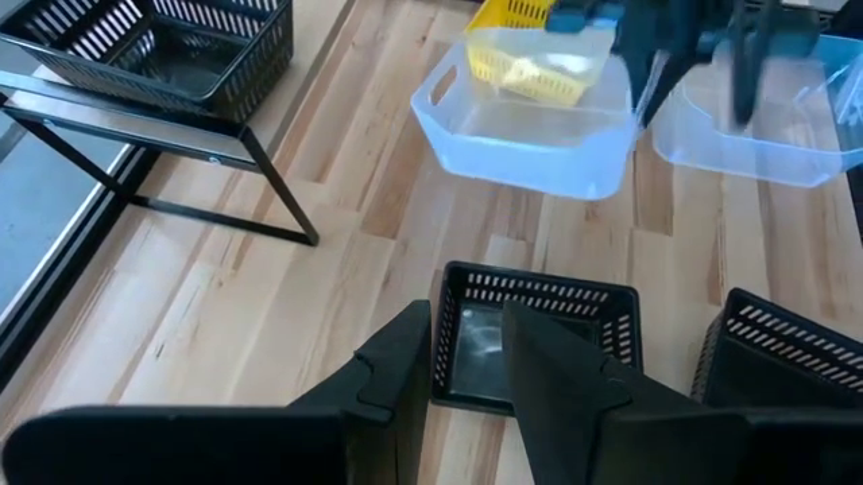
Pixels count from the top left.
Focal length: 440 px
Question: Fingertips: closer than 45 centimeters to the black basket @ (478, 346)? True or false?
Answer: true

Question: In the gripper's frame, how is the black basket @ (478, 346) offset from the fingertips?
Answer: 2.7 centimeters right / 15.5 centimeters down / 22.9 centimeters forward

